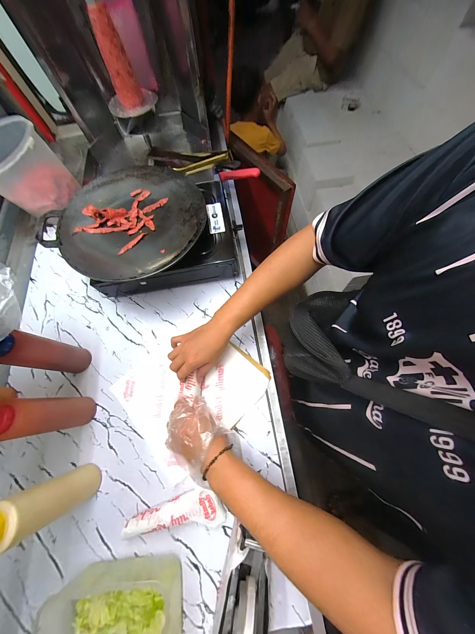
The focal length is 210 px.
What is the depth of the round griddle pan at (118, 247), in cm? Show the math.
Edges: (38, 226), (205, 225)
Real size ≈ 39.2 cm
Size in pixels = √((205 - 38)² + (226 - 225)²) = 167 px
Distance = focal length · real size / size in pixels = 210 · 39.2 / 167 = 49.3 cm
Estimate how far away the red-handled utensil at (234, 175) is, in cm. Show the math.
Edges: (214, 177), (260, 171)
Real size ≈ 14.5 cm
Size in pixels = √((260 - 214)² + (177 - 171)²) = 46 px
Distance = focal length · real size / size in pixels = 210 · 14.5 / 46 = 66.2 cm
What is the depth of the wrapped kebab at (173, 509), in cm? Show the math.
Edges: (124, 524), (226, 512)
Real size ≈ 18.8 cm
Size in pixels = √((226 - 124)² + (524 - 512)²) = 103 px
Distance = focal length · real size / size in pixels = 210 · 18.8 / 103 = 38.3 cm
